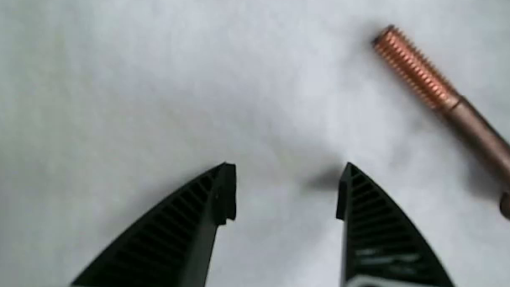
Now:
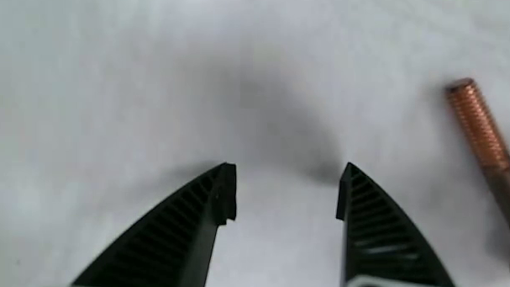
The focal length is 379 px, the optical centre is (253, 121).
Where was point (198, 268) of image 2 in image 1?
on the gripper
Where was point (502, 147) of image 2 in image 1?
[443, 85]
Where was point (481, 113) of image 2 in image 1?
[411, 56]
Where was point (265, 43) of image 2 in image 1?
[180, 46]
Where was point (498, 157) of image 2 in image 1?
[443, 96]
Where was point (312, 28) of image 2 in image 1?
[220, 19]
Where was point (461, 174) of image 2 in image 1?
[415, 123]
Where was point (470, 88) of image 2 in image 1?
[392, 34]
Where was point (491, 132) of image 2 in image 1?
[427, 72]
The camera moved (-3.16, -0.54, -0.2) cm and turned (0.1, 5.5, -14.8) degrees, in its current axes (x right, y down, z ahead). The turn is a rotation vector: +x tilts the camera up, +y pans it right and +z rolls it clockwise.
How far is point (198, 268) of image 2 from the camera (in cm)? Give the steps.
Match in image 1: it moves with the camera, so can't triangulate
Estimated depth ~ 9.6 cm
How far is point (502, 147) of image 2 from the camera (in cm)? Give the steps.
Match in image 1: (443, 85)
Lens distortion: small
Without the rotation = (443, 85) rotated by (-0.1, -5.5, 14.8) degrees = (402, 130)
Disparity in x = 402 - 502 = -100 px
Pixels from centre = 402 - 253 = 149 px
Depth = (focal length * move right - pixels from centre * move ahead) / disparity = (379 * (-3.16) - 149 * (-0.2)) / (-100) = (-1197.64 - (-29.8)) / (-100) = -1167.84 / (-100) = 11.7 cm
